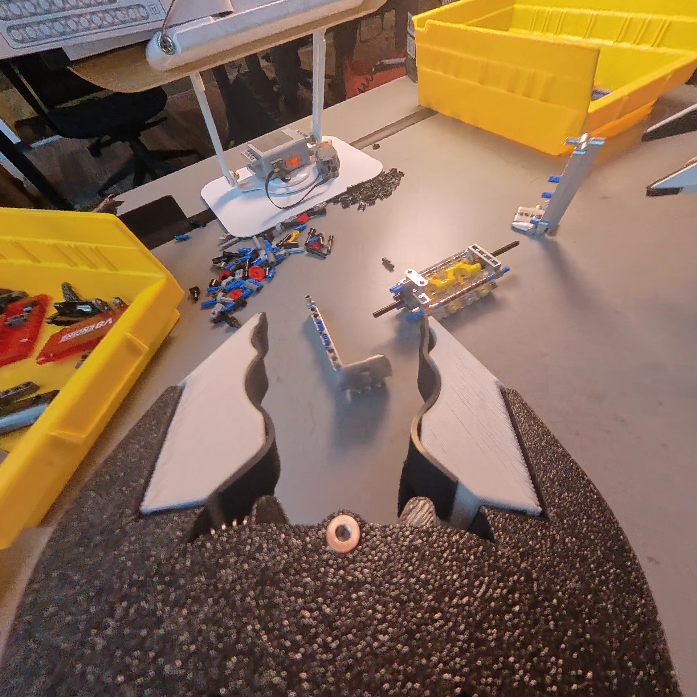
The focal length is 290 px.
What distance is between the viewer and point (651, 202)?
0.991ft

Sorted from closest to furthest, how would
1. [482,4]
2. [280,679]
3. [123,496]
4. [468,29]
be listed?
1. [280,679]
2. [123,496]
3. [468,29]
4. [482,4]

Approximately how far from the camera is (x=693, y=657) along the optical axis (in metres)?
0.135

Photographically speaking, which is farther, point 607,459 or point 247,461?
point 607,459

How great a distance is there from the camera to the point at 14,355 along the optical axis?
27.3 centimetres

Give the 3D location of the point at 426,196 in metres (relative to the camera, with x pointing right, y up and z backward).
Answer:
(0.094, 0.185, -0.356)

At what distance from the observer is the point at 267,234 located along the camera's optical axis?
1.137 feet

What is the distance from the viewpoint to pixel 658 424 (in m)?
0.190

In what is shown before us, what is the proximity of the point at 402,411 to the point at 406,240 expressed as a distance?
0.635 ft

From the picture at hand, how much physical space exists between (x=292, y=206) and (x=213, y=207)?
4.45 inches

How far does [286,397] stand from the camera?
233mm

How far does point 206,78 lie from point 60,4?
13.260 ft

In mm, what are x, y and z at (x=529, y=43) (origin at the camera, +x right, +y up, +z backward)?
(195, 329, -315)

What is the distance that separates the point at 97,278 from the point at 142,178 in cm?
191.1

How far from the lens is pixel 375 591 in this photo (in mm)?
45

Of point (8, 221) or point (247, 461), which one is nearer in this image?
point (247, 461)

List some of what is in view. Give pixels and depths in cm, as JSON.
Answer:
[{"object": "grey battery box", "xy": [282, 154], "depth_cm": 37.8}, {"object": "grey table", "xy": [565, 377], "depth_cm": 21.4}, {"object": "yellow crank", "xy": [437, 282], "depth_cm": 24.5}]

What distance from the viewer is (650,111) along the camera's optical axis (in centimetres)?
39.3
